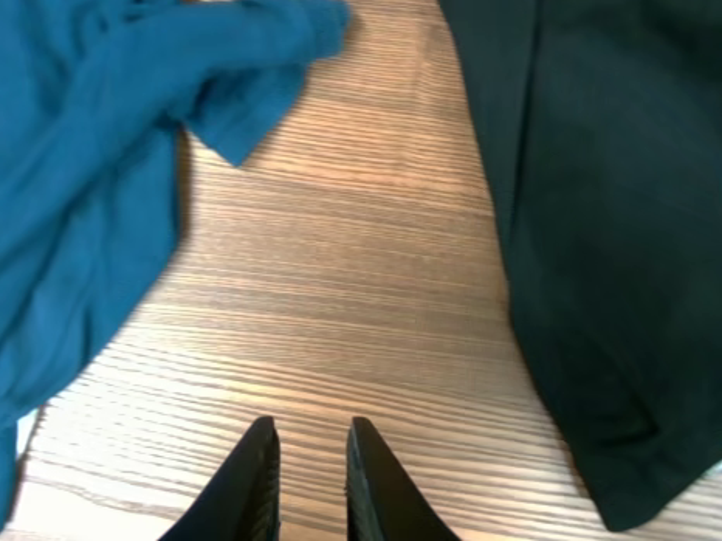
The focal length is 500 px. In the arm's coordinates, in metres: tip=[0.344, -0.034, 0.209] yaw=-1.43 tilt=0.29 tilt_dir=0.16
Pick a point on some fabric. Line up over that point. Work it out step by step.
Fabric: pixel (14, 92)
Spot straight below the gripper: (317, 258)
Gap right in the picture ≈ -0.169 m
Gap up in the picture ≈ 0.095 m
Picture right, in the arm's axes = (cos(yaw), sin(yaw)) = (cos(-1.43), sin(-1.43)) = (0.140, -0.990)
Picture up, in the arm's axes = (-sin(yaw), cos(yaw)) = (0.990, 0.140)
Move = gap right × picture right + gap up × picture up = -0.169 × (0.140, -0.990) + 0.095 × (0.990, 0.140) = (0.070, 0.181) m
New position = tip + move = (0.344, -0.034) + (0.070, 0.181) = (0.414, 0.147) m
Distance to move = √(0.070² + 0.181²) = 0.194 m
Lined up before the move (within 0.02 m)? 0.194 ≥ 0.02, so no
